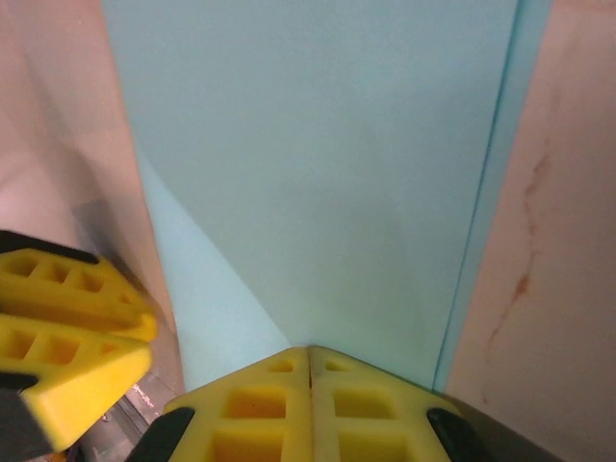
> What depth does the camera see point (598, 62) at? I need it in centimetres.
Depth: 3.9 centimetres.
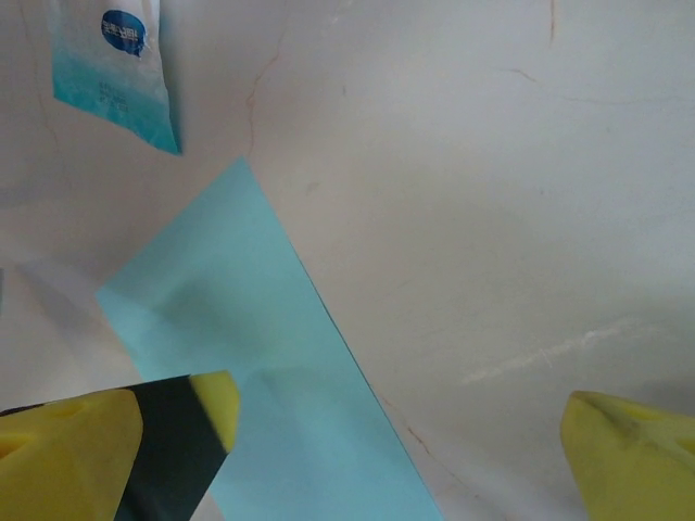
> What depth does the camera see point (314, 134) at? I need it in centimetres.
Depth: 14.6 centimetres.
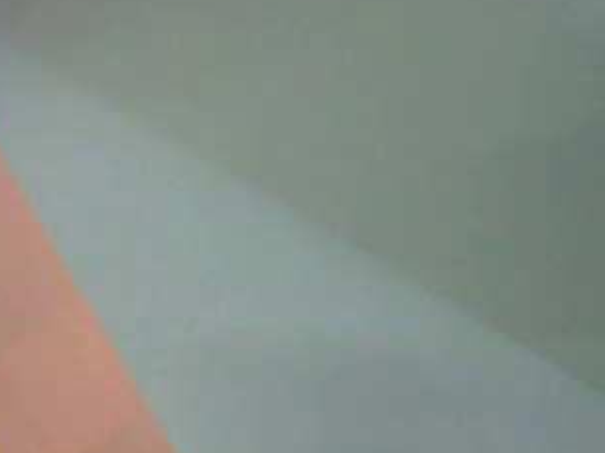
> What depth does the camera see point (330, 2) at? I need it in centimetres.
Depth: 9.2 centimetres.
